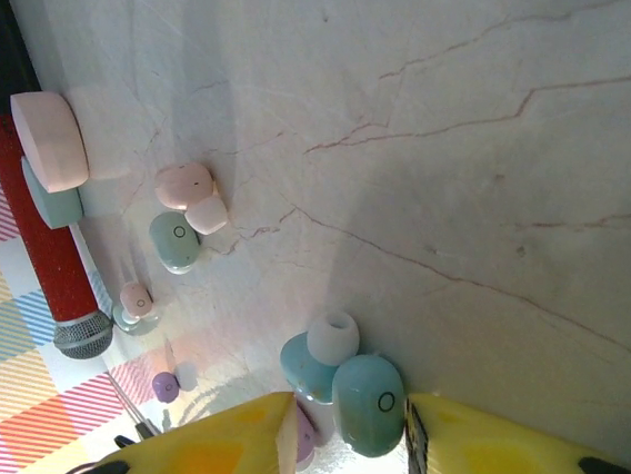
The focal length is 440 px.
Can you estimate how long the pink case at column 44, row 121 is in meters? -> ~0.055 m.
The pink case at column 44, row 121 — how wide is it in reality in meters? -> ~0.034 m.
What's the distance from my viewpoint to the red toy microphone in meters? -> ~0.407 m.
